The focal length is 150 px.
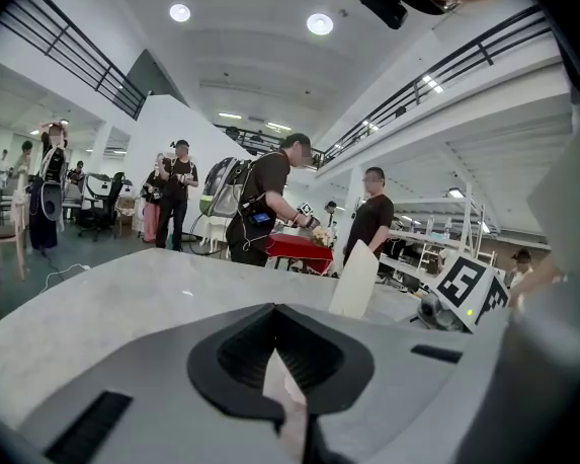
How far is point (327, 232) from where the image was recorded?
167.1 centimetres

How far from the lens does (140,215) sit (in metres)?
2.440

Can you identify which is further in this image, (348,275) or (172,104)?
(172,104)

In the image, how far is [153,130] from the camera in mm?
2578

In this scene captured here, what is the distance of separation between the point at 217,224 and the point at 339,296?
3.286 metres

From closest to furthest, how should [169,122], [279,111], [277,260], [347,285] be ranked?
[347,285], [277,260], [169,122], [279,111]

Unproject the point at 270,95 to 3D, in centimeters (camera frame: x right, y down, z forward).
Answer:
(-70.2, -593.6, 529.1)

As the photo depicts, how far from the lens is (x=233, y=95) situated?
5.336 metres

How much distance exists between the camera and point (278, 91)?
5.018m

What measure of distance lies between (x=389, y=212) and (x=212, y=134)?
3995 mm

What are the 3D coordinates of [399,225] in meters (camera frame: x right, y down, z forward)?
(1.816, -0.108, 2.281)

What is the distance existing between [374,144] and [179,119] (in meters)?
4.529

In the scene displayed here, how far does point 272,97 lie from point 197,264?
25.608 feet

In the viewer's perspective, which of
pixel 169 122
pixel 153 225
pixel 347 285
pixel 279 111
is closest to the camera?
pixel 347 285

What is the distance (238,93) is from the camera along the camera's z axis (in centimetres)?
521.3

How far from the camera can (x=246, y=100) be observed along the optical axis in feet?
18.620

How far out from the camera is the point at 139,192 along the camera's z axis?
264.2 centimetres

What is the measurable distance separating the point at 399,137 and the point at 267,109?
6806 mm

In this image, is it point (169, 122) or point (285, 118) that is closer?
point (169, 122)

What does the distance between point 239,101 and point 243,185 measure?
7.956m

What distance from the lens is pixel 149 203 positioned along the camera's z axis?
6.789 ft

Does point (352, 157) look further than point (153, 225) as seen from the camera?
Yes

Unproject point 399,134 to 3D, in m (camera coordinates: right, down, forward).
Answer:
(1.709, -1.484, 1.871)
